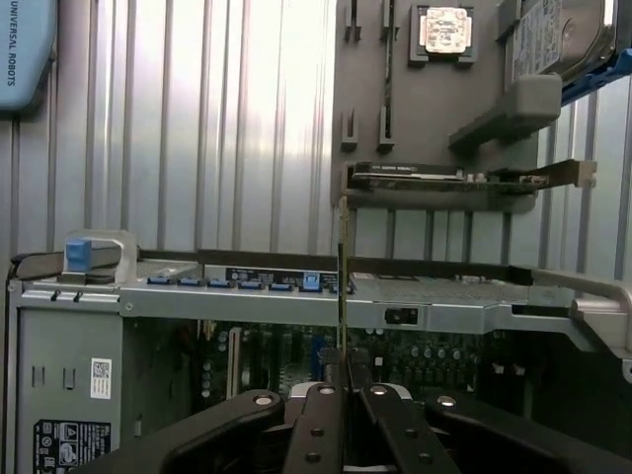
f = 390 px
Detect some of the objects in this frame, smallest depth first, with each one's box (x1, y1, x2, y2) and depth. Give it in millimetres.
- hard drive: [505, 0, 632, 89]; 276 mm
- CPU processor chip: [420, 7, 472, 54]; 371 mm

